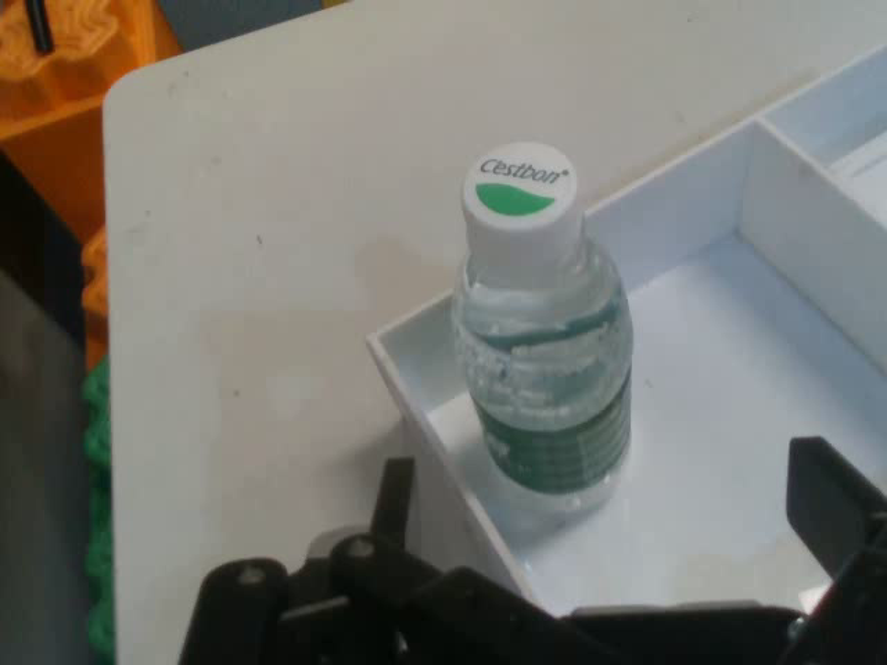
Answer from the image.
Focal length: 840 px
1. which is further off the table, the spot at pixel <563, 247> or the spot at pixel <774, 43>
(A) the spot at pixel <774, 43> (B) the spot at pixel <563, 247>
(B) the spot at pixel <563, 247>
